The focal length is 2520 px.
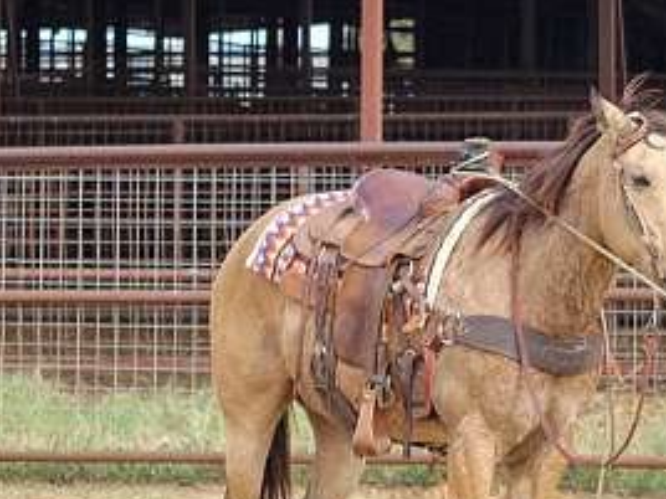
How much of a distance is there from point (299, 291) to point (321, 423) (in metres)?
0.42

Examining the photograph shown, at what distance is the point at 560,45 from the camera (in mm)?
34926

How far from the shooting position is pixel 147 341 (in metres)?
12.1

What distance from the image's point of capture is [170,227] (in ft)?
40.3

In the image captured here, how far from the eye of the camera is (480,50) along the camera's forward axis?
34769 mm

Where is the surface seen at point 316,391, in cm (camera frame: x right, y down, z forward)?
(-5, 40, 712)

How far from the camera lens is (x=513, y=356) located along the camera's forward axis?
6.54 m

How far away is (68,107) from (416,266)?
18521 mm

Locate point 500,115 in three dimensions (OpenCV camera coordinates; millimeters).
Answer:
(1090, -872, 16434)

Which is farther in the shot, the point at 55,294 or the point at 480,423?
the point at 55,294

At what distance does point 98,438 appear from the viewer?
11763 mm

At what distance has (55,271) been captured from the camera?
11.8m

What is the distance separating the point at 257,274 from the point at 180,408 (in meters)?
4.55

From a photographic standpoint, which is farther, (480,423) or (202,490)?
(202,490)

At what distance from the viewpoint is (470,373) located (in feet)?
21.6

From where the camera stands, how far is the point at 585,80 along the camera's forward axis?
88.4ft

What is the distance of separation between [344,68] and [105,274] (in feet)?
63.5

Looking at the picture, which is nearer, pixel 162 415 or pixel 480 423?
pixel 480 423

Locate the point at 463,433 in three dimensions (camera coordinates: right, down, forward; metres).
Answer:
(0.34, 0.48, 6.58)

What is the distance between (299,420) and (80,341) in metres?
1.17

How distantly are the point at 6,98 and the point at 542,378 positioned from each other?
60.0 ft
